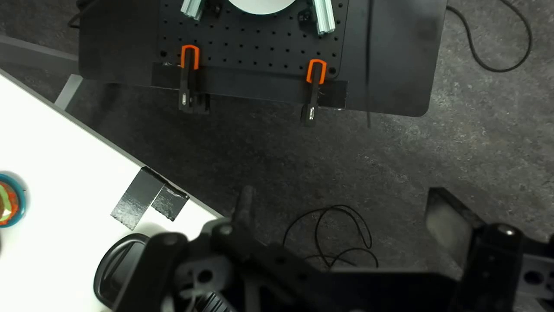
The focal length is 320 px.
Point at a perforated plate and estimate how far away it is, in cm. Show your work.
Location: (245, 41)
Edge pixels: (159, 25), (342, 39)
Apparent size = sqrt((342 - 159)^2 + (39 - 25)^2) = 184 px
Physical size: about 30.1 cm
Depth = focal length * physical size / apparent size = 320 * 30.1 / 184 = 52.3 cm
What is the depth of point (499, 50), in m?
1.244
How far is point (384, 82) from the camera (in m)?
0.528
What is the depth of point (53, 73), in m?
1.380
